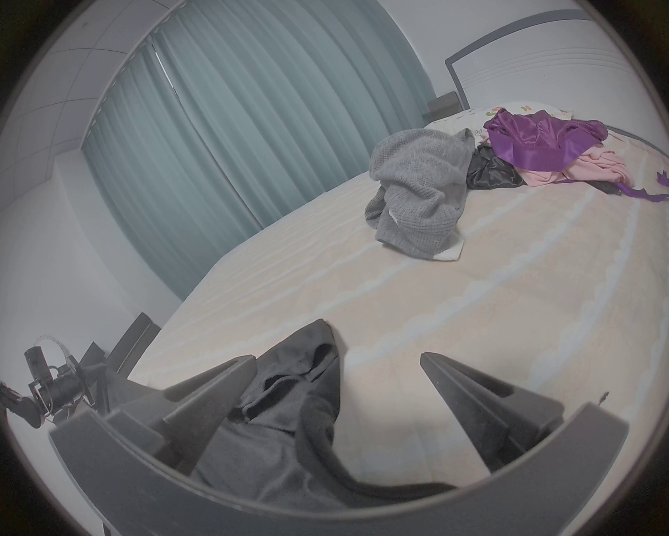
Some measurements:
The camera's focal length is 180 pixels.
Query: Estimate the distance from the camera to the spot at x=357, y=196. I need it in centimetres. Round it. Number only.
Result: 54
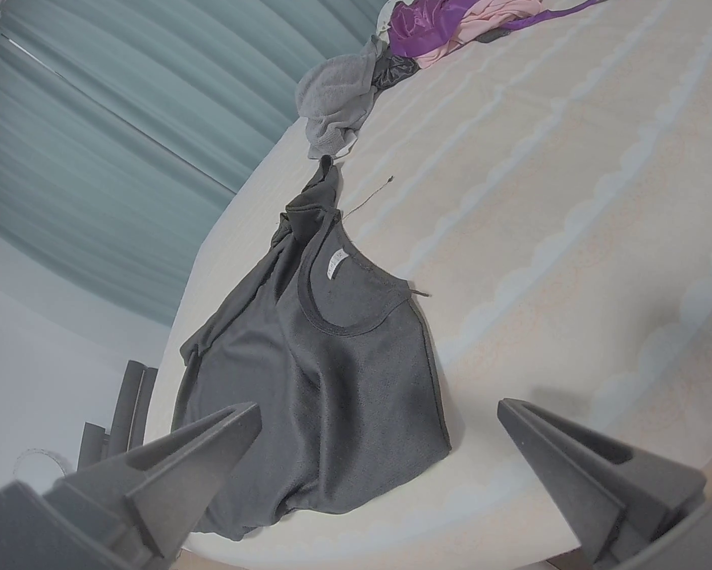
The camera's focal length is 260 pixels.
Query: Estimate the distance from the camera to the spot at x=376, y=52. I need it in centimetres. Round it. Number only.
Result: 41
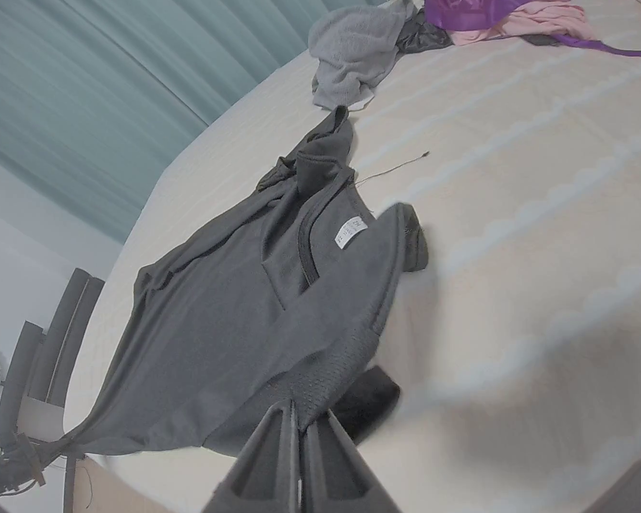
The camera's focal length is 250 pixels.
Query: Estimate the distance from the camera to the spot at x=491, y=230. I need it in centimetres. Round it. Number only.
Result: 16
